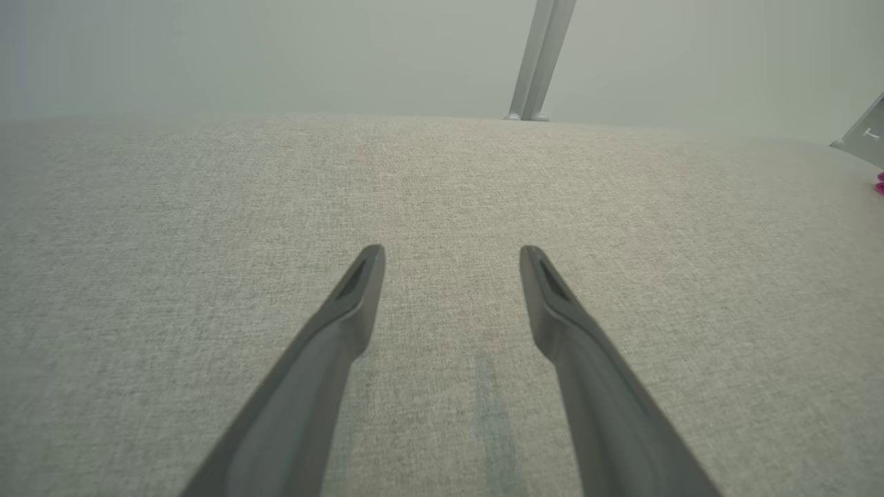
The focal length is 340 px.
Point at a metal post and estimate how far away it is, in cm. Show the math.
Location: (543, 59)
Endpoints: (523, 54), (556, 63)
Apparent span = sqrt((556 - 523)^2 + (63 - 54)^2) = 34 px
Physical span: about 5.9 cm
Distance = focal length * physical span / apparent span = 340 * 5.9 / 34 = 59.0 cm
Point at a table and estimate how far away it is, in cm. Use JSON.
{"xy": [206, 172], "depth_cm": 20.2}
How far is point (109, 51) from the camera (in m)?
0.433
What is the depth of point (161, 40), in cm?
43.8
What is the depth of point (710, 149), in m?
0.324
